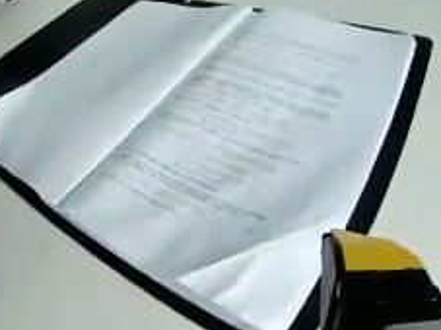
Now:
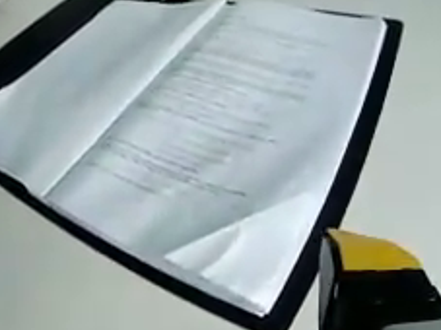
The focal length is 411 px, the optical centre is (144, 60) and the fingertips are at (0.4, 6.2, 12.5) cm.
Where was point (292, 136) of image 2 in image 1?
[315, 157]
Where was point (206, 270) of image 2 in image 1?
[219, 296]
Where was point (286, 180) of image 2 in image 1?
[307, 204]
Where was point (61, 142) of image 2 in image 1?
[76, 149]
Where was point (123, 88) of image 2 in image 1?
[143, 95]
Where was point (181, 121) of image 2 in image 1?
[201, 134]
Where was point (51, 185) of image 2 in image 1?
[64, 194]
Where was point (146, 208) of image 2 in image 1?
[161, 226]
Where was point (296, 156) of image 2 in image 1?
[318, 178]
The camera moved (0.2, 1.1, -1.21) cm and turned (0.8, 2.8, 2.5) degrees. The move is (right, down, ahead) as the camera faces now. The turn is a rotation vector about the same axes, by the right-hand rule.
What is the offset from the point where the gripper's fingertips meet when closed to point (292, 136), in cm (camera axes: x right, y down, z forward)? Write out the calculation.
Same point in image 1: (315, 157)
Lens distortion: too large to triangulate
Estimated depth ≈ 27.6 cm
Right of the camera ≈ 10.5 cm
Down from the camera ≈ 5.4 cm
Offset = (right, down, depth) - fingertips = (10.5, 5.4, 27.6) - (0.4, 6.2, 12.5) = (10.1, -0.8, 15.1) cm
Between the fingers? no
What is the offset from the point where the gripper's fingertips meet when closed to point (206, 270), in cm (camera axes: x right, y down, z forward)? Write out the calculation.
Same point in image 1: (219, 296)
Lens distortion: too large to triangulate
Estimated depth ≈ 21.0 cm
Right of the camera ≈ 3.5 cm
Down from the camera ≈ 12.0 cm
Offset = (right, down, depth) - fingertips = (3.5, 12.0, 21.0) - (0.4, 6.2, 12.5) = (3.1, 5.8, 8.5) cm
Between the fingers? no
